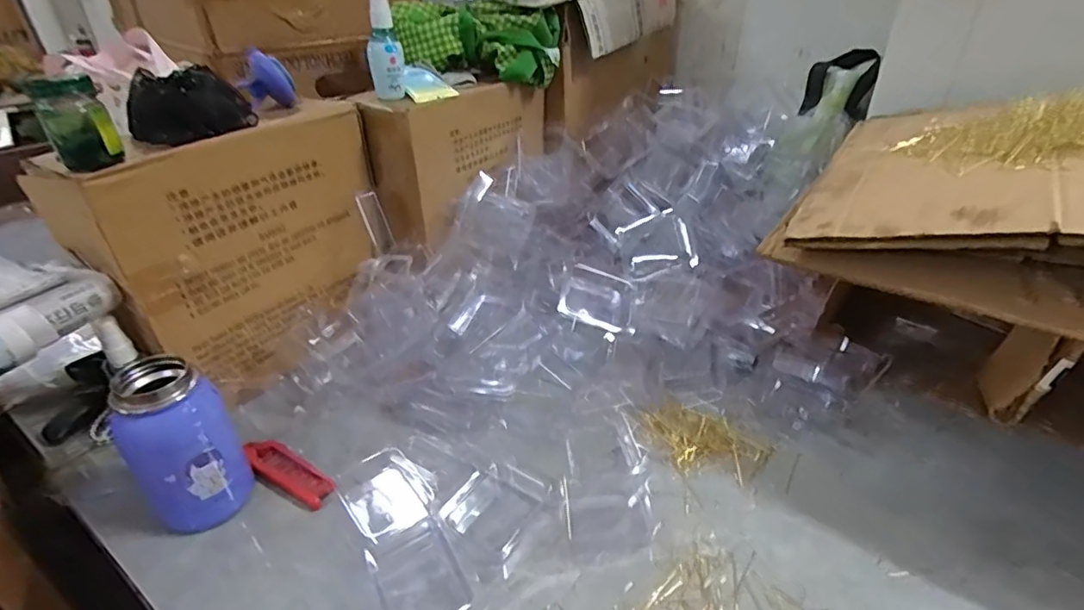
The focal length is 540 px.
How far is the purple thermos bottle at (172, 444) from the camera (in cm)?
44.0
